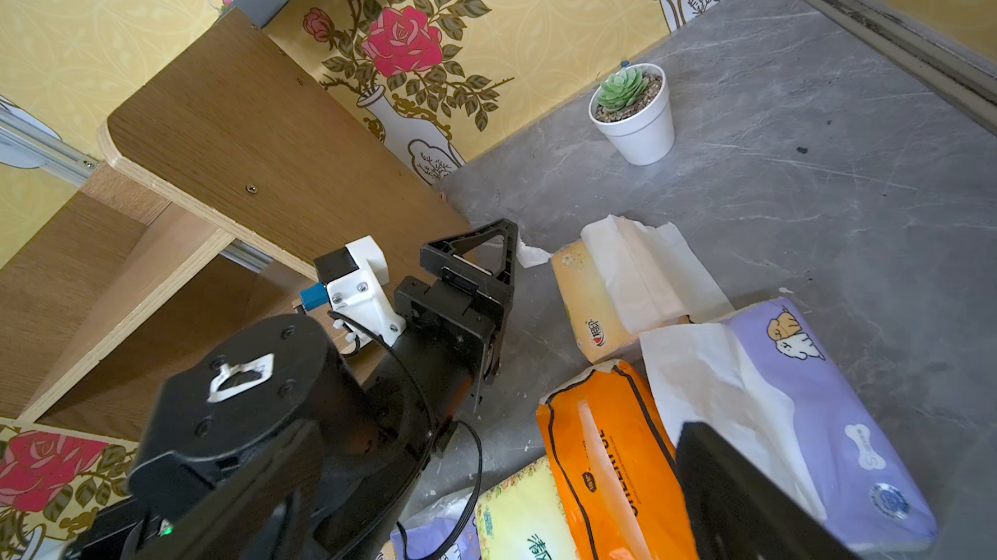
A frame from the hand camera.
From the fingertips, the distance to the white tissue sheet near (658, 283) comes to 296 millimeters.
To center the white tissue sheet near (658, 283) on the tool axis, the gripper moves 150 millimeters to the right and 112 millimeters down.
